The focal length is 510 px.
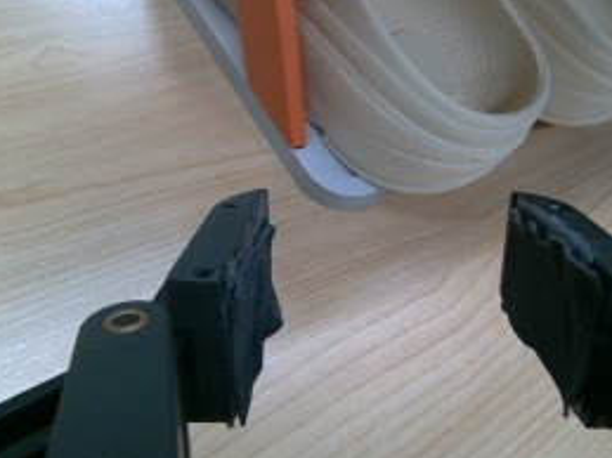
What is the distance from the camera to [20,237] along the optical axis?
0.589ft

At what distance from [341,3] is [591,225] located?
0.439ft

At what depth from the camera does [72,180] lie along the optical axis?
0.193m

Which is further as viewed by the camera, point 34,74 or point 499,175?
point 499,175

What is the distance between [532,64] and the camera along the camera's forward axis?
200mm

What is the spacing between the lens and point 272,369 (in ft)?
0.598

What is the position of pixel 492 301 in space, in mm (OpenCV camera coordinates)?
(82, 31, 220)

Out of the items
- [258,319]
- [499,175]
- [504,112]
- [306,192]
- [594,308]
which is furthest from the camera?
[499,175]

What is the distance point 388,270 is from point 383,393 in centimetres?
5.0

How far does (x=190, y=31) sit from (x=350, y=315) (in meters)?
0.150

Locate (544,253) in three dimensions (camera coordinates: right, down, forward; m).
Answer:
(0.042, 0.004, 0.088)

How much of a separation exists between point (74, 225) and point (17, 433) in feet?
0.424

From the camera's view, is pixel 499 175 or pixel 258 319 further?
pixel 499 175

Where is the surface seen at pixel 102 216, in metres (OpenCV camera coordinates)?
(-0.073, -0.005, 0.190)

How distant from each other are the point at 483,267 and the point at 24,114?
197mm

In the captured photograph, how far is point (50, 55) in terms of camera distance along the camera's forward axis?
8.45 inches

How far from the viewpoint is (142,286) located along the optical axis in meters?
0.183

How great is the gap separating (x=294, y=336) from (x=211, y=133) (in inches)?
3.63

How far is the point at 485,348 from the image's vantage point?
0.209m

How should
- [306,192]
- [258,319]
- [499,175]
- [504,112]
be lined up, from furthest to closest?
[499,175]
[306,192]
[504,112]
[258,319]

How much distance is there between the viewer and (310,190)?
0.214 m

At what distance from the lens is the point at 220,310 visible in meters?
0.076

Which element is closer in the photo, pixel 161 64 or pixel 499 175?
pixel 161 64
